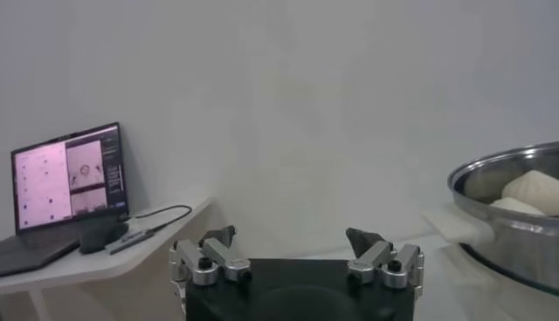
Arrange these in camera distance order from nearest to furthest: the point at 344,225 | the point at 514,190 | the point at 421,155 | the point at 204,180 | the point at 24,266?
the point at 514,190 → the point at 24,266 → the point at 421,155 → the point at 344,225 → the point at 204,180

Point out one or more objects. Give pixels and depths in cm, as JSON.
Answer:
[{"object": "laptop", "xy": [67, 175], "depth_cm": 80.3}]

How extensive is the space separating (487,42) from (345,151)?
0.377 m

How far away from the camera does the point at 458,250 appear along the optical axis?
0.370 metres

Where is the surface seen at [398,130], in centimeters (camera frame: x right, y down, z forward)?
(27.4, -7.3, 66.6)

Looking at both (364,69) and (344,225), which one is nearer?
(364,69)

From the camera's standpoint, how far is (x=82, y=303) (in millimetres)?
916

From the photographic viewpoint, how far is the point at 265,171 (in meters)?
0.738

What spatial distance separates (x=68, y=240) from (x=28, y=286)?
5.69 inches

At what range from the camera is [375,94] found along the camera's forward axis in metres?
0.666

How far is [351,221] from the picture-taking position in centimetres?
71.2

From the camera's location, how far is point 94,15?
30.79 inches

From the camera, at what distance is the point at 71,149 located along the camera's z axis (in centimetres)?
81.0

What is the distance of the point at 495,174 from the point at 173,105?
72.1 cm

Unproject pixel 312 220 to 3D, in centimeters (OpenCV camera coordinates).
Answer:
(8.0, 14.9, 73.1)

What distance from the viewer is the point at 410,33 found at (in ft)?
2.086

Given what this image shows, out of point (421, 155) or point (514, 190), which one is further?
point (421, 155)

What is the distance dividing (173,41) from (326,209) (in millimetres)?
588
